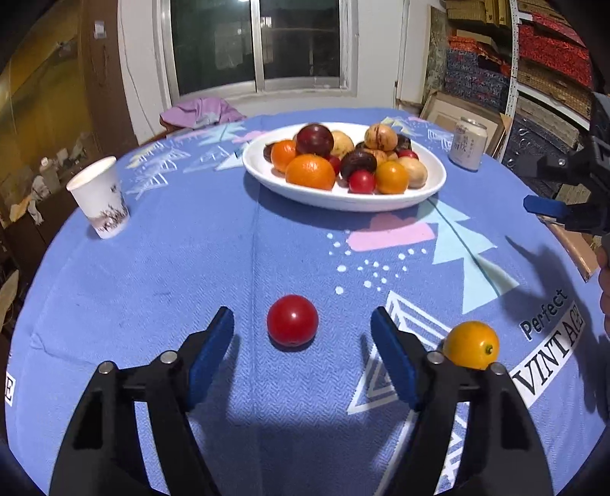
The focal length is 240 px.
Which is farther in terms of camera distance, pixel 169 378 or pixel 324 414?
pixel 324 414

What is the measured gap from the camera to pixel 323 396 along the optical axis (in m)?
0.11

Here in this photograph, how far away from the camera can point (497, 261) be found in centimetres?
17.5

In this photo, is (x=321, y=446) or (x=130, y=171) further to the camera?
(x=130, y=171)

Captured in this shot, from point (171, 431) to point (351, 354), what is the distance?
0.11 meters

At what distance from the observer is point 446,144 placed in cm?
41.4

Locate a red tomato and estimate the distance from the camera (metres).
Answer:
[292,319], 0.119 metres

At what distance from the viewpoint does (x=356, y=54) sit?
1.02 meters

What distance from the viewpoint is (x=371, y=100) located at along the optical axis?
124.5 cm

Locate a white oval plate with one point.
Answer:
(435,187)

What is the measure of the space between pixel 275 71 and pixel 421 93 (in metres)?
0.98

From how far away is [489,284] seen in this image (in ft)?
0.52

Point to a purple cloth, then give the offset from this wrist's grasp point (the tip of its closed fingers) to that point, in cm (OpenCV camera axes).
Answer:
(198, 112), offset (-47.3, -67.5, 74.1)

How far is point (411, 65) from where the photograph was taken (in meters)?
1.04

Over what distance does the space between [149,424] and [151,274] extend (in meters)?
0.13

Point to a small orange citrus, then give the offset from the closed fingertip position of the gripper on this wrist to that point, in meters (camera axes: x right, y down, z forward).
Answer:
[472,350], offset (0.092, 0.018, -0.037)

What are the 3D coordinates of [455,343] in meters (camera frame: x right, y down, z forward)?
(0.088, 0.053, 0.105)

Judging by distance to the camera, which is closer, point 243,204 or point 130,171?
point 243,204

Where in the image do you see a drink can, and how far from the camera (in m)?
(468,143), 0.296 m

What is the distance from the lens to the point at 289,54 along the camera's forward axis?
1.05 meters

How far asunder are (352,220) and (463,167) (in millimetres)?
293

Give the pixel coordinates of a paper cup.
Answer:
(100, 198)

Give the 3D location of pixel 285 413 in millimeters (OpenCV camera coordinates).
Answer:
(-9, 88, 106)
